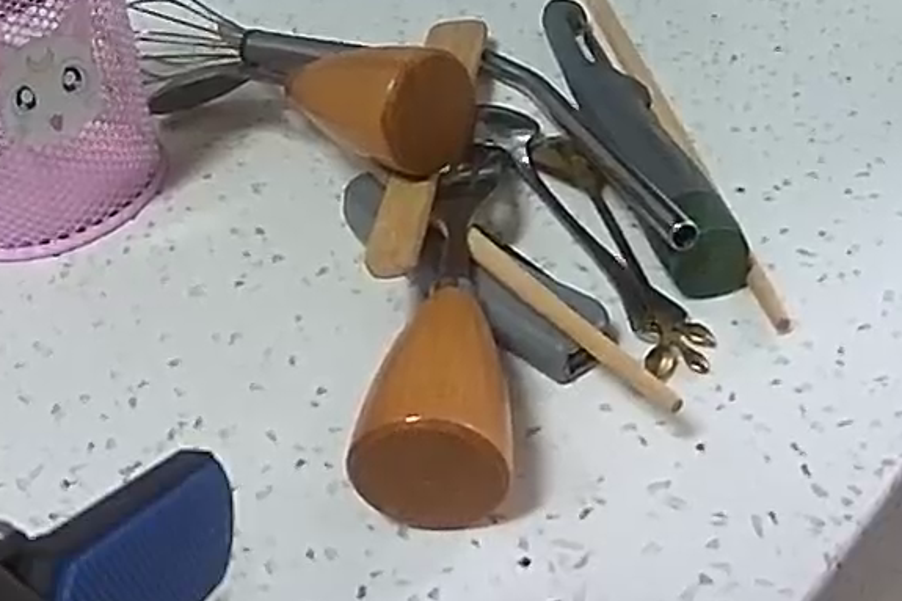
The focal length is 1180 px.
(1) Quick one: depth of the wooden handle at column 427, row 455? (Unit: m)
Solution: 0.233 metres.
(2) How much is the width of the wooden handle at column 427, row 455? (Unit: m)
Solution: 0.031 metres.
